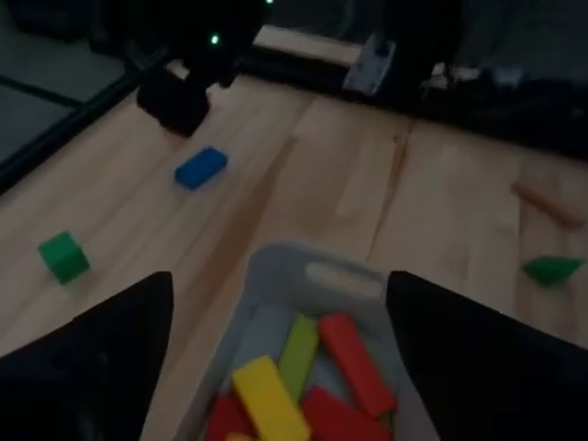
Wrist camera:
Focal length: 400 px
In the wrist camera image, pointing straight at the red bar block at (344,344) requires the gripper to move down.
Ignoring sideways offset, the blue cube at (208,161) is ahead of the fingertips along the gripper's pointing direction by 36.1 centimeters.
Relative to the end effector, the blue cube at (208,161) falls on the left.
From the hand's current position, the red bar block at (344,344) is to the right.
